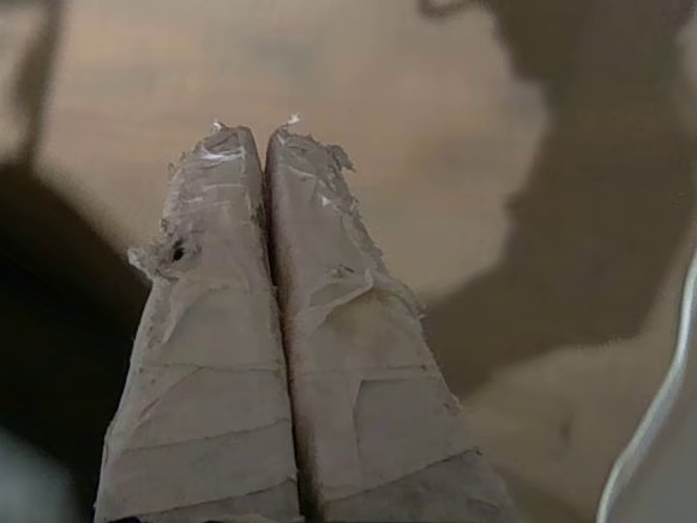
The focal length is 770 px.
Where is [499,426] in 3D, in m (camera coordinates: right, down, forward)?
(0.130, 0.146, 0.745)

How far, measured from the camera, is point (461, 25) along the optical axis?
53.5 cm

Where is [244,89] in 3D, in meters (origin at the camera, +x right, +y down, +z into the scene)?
(-0.077, -0.127, 0.561)

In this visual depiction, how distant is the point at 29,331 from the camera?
19.85 inches

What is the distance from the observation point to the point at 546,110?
22.38 inches

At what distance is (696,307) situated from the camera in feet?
2.156

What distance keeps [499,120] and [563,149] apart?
50 mm

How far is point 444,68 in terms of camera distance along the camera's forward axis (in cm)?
55.2

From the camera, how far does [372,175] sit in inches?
23.54

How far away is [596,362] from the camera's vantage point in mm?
695

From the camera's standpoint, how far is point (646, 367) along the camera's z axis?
695mm

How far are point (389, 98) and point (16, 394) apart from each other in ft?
1.066

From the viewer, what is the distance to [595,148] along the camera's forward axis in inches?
22.95

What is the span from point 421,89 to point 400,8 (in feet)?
0.199

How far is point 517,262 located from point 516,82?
149 mm

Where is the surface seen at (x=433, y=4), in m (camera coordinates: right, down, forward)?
(0.056, -0.173, 0.526)

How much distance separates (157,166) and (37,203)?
0.382 feet

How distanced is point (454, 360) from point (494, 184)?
0.172m
